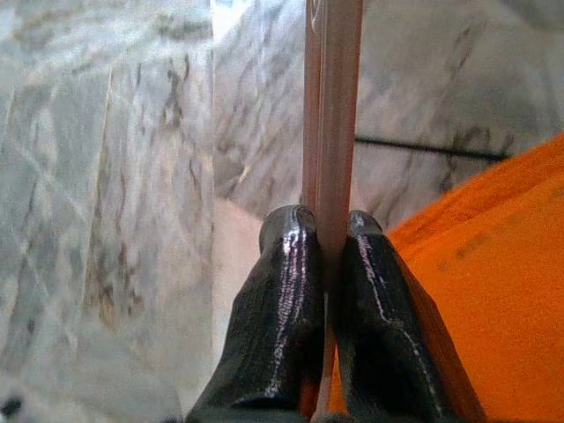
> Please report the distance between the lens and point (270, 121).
91.2 centimeters
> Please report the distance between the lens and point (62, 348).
80.3 centimeters
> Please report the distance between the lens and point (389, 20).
95.8 centimeters
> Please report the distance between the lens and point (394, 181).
82.3 centimeters
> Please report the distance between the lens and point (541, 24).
90.0 centimeters
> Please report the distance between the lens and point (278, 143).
88.8 centimeters
